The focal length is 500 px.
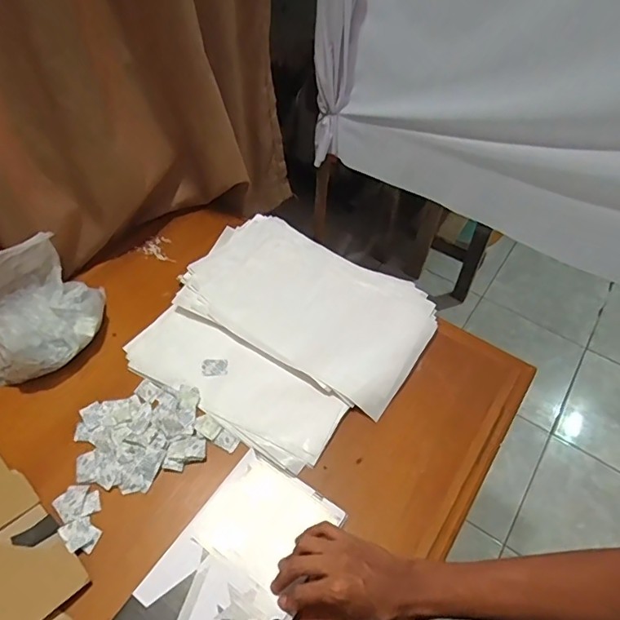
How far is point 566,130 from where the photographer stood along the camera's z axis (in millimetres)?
928

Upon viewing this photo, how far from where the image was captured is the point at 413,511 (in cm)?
69.7

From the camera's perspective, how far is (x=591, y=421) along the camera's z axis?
165.1 cm

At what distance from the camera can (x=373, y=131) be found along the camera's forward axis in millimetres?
1118

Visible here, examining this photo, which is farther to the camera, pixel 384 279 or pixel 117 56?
pixel 384 279

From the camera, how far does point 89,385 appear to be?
808 millimetres

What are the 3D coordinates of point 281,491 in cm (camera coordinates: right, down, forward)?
(-3.4, 22.2, 60.7)

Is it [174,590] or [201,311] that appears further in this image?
[201,311]

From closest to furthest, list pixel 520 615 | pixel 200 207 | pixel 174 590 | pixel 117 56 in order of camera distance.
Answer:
pixel 520 615
pixel 174 590
pixel 117 56
pixel 200 207

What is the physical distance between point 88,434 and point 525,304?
1.70 meters

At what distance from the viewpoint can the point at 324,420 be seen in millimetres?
758

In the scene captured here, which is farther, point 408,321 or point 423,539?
point 408,321

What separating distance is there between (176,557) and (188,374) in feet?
1.01

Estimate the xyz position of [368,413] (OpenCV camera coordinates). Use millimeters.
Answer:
(91, 160, 771)

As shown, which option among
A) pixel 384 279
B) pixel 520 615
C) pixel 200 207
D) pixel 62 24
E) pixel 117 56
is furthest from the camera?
pixel 200 207

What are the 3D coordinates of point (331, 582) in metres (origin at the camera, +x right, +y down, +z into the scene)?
(0.021, 0.266, 0.487)

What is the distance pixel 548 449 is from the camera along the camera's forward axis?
1577 mm

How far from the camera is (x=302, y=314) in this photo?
2.868ft

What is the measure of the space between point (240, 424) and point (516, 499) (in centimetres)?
109.9

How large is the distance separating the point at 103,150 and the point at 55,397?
405 millimetres

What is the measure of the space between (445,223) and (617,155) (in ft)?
2.89

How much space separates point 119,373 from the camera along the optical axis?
2.689 ft

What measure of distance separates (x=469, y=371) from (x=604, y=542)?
99.8cm
